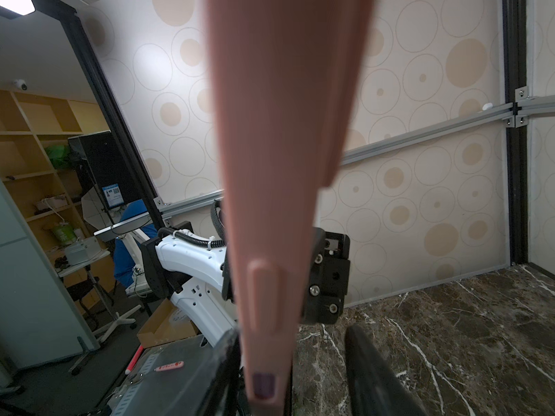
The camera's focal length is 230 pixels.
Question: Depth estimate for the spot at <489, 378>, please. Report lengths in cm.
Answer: About 42.2 centimetres

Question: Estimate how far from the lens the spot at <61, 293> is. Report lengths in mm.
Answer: About 2129 millimetres

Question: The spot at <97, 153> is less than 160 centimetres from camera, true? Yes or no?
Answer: Yes

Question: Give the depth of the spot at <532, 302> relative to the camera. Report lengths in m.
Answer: About 0.520 metres

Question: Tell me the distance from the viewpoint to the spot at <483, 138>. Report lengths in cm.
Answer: About 60.9 centimetres

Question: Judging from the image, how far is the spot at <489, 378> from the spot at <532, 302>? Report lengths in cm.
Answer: About 24.9 centimetres

